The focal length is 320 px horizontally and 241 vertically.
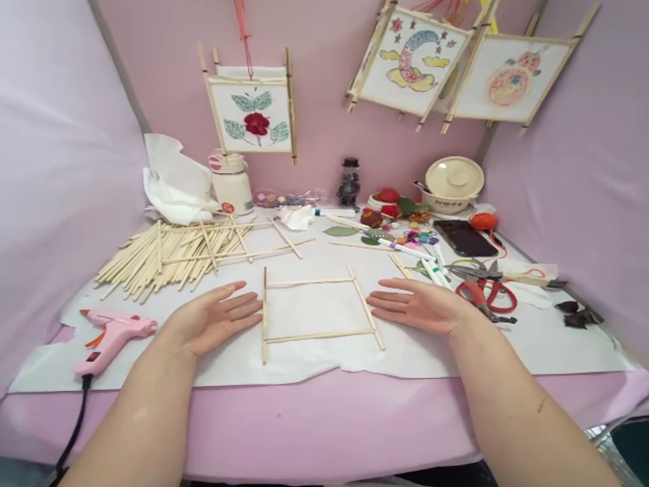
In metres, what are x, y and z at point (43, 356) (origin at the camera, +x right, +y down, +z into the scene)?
(-0.358, 0.191, 0.389)

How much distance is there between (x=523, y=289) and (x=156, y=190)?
757mm

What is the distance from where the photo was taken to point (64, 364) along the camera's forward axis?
382 mm

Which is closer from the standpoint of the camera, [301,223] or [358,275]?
[358,275]

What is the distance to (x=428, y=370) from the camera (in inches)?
14.88

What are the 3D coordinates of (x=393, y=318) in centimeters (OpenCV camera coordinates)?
(9.7, 14.1, 43.9)

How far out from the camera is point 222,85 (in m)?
0.560

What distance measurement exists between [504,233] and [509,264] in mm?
154

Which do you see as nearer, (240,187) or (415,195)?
(240,187)

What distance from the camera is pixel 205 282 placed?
536mm

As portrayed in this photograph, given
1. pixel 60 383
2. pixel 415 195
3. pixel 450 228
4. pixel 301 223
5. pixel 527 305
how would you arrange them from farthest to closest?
pixel 415 195 → pixel 450 228 → pixel 301 223 → pixel 527 305 → pixel 60 383

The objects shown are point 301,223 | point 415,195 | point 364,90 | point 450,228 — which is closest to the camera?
point 364,90

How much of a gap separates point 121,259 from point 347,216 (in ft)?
1.606

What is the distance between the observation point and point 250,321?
0.431 meters

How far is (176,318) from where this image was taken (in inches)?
13.78

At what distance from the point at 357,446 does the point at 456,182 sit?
0.706 metres

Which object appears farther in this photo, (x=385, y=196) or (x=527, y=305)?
(x=385, y=196)

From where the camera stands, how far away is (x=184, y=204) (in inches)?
28.30

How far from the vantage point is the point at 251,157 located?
30.73 inches

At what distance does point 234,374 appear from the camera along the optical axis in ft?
1.205

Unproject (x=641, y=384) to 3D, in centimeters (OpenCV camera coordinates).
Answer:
(44.0, 26.0, 42.5)

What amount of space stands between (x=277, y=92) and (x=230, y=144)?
141 millimetres

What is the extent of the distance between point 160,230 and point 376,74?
21.65 inches
